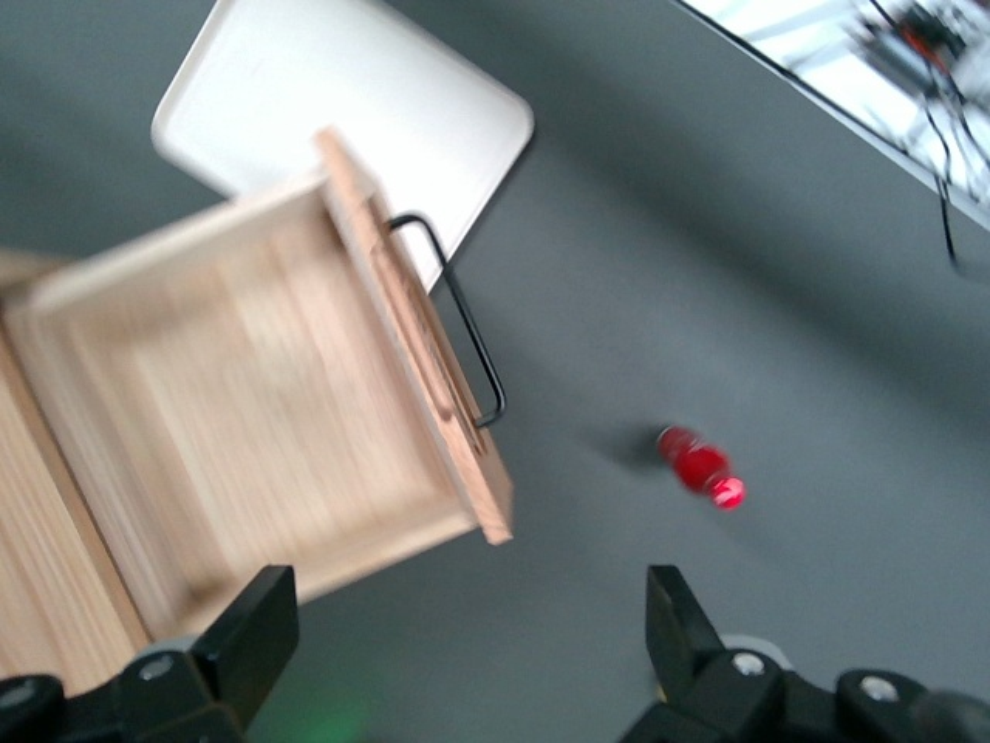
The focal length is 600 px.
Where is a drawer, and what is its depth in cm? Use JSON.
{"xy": [245, 378], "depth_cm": 50.6}
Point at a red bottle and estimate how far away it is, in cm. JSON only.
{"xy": [699, 463], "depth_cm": 57.0}
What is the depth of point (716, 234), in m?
0.676
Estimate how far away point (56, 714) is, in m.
0.092
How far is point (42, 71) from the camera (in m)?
0.699
